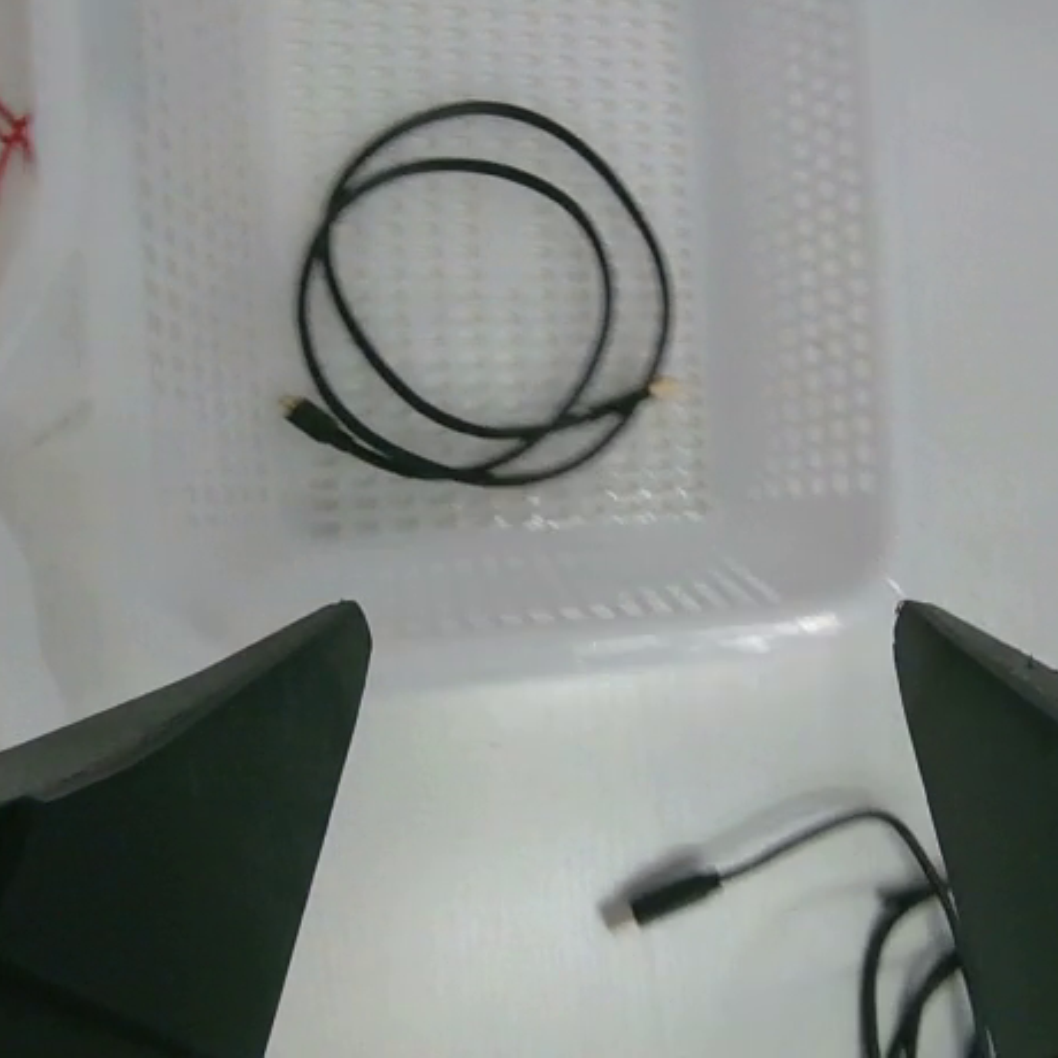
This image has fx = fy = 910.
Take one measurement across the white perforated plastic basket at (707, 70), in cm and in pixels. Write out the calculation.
Actual size ≈ 25.5 cm
Edge pixels: (92, 319), (871, 285)
Size in the image = √((871 - 92)² + (319 - 285)²) = 780 px
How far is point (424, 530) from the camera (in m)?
0.376
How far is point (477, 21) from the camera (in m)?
0.384
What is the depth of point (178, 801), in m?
0.090
